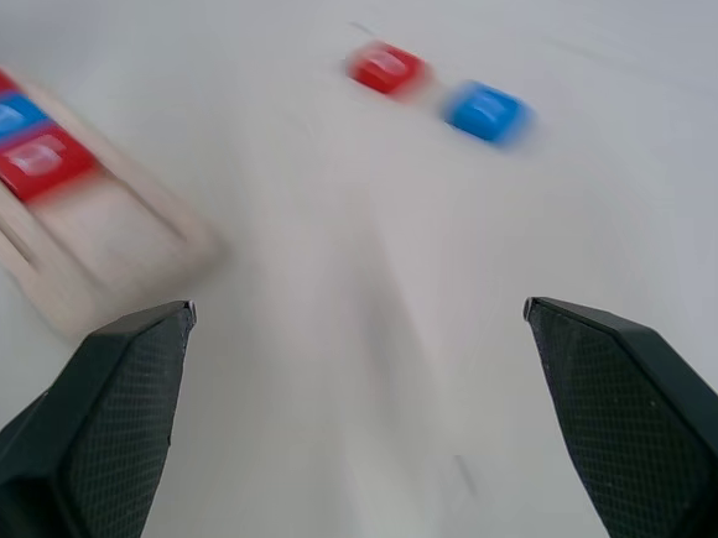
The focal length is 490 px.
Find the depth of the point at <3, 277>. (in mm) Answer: 181 mm
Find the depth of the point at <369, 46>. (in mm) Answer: 274 mm
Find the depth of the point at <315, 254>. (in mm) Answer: 188 mm
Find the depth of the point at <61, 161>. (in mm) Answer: 186 mm
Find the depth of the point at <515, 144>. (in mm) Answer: 233 mm
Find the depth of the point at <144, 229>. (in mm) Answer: 179 mm
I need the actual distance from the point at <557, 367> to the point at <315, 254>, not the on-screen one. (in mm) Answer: 112 mm
